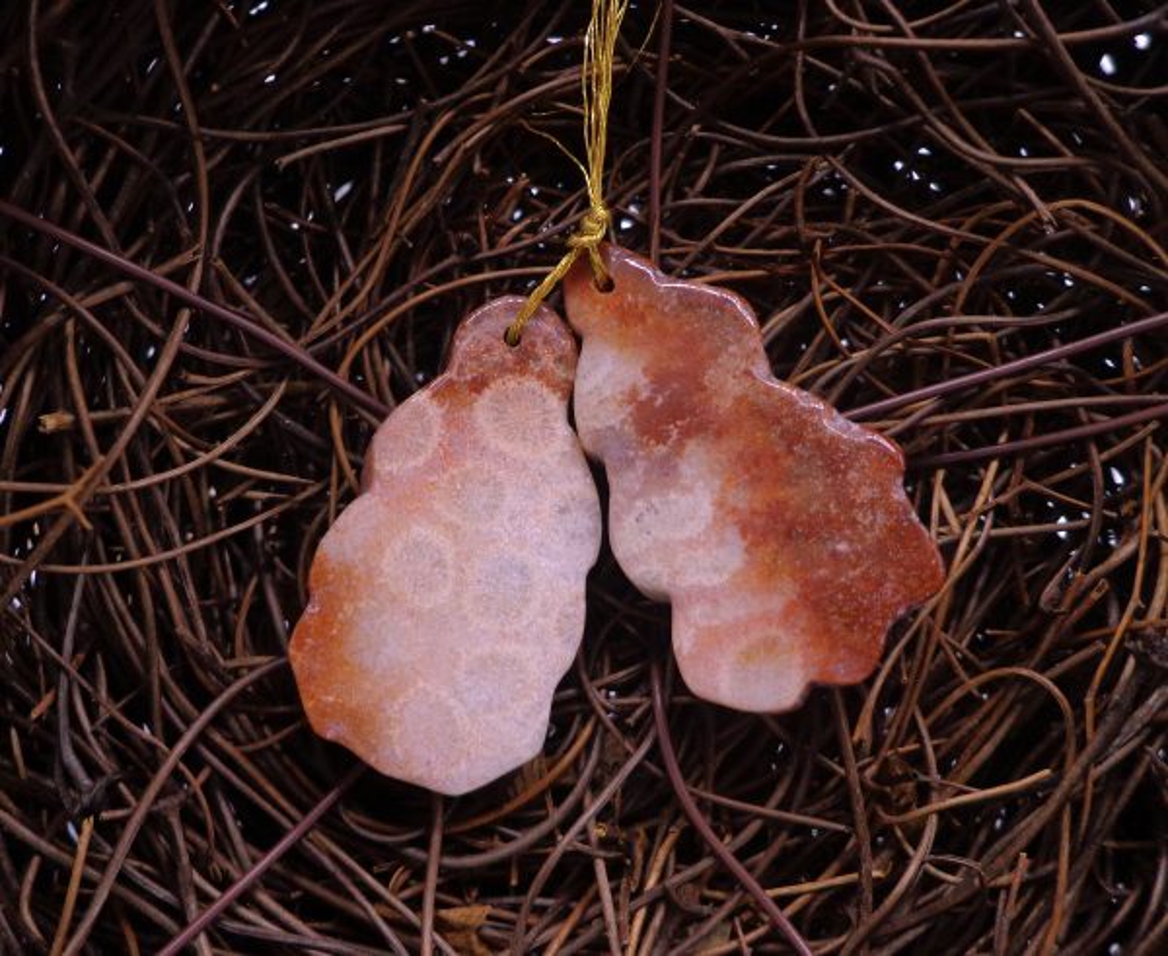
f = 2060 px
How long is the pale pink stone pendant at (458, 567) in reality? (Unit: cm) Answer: It's 4 centimeters long.
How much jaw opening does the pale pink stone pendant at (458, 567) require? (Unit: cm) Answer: Looks like 2 centimeters.
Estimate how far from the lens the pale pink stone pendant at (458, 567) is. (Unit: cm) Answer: Estimated at 15 centimeters.
